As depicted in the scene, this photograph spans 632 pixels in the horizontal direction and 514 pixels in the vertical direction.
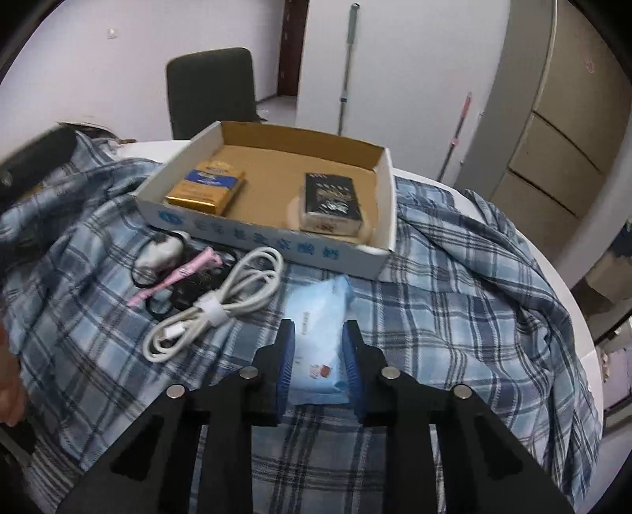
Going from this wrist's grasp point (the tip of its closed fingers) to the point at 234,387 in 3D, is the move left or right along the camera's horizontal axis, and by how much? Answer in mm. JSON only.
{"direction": "left", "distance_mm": 27}

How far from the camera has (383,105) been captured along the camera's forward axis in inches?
39.17

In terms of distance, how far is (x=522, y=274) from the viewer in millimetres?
175

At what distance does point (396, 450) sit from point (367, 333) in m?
0.126

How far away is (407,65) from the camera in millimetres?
794

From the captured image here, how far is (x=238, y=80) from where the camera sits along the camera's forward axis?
2.328 ft

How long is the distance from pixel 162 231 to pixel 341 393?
0.724 ft

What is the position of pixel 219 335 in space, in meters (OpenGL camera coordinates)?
(-0.064, -0.048, -0.150)

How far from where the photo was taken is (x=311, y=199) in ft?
0.628

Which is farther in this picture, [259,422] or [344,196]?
[344,196]

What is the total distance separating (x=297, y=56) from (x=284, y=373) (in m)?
4.113

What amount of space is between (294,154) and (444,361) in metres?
0.297

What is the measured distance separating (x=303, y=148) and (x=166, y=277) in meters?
0.241

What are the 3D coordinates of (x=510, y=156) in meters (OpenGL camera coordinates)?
(0.702, 0.386, -0.595)

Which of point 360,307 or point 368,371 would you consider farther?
point 360,307

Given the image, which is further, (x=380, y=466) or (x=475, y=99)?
(x=475, y=99)

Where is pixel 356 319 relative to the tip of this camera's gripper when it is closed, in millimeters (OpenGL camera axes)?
(30, -5, -47)

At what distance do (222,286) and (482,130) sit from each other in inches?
50.48

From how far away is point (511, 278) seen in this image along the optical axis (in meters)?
0.180

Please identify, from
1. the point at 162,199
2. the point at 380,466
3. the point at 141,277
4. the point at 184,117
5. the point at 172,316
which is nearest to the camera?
the point at 380,466

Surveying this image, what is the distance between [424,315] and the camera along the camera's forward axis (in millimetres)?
181

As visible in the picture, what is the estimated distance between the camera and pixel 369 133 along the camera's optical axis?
3.714 ft

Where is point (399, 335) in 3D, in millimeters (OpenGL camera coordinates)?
(62, -53, -165)

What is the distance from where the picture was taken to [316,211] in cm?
18.4

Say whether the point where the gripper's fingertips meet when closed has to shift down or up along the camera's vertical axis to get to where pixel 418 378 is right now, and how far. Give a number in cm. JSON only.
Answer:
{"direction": "down", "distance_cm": 4.1}

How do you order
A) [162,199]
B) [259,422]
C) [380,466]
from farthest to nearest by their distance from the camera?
[162,199] > [380,466] > [259,422]

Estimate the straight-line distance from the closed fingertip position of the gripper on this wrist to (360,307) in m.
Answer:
0.065
